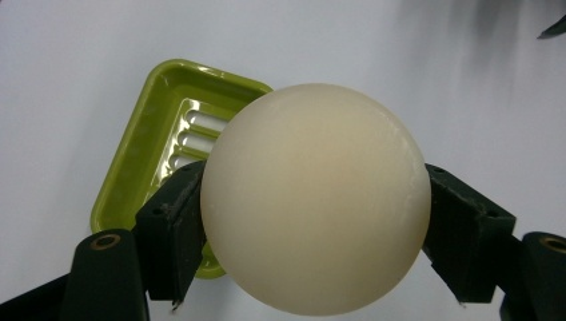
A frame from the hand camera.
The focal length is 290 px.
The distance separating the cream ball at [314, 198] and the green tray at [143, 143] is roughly 15.6 cm.
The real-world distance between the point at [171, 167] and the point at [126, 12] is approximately 13.8 cm.
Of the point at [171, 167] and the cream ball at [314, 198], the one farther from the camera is the point at [171, 167].
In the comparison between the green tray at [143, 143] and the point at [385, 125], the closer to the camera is the point at [385, 125].
